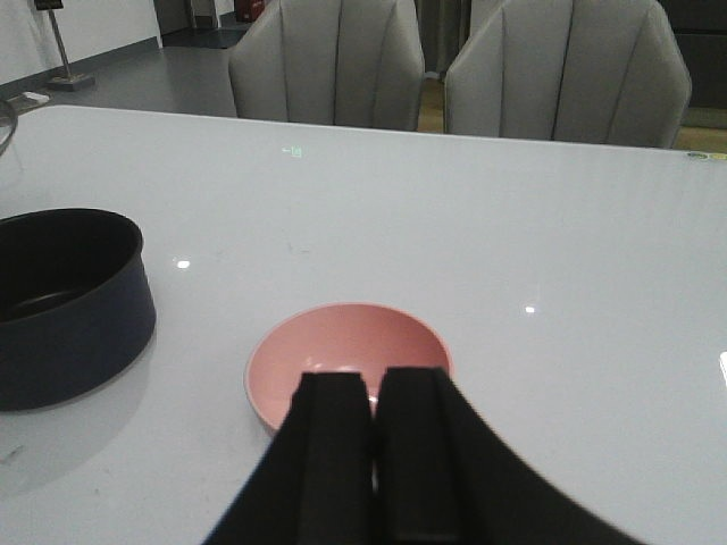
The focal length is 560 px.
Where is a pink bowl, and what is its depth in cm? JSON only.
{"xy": [361, 337], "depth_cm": 42.1}
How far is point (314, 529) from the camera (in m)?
0.07
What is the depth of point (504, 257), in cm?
58.1
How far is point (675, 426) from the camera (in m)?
0.39
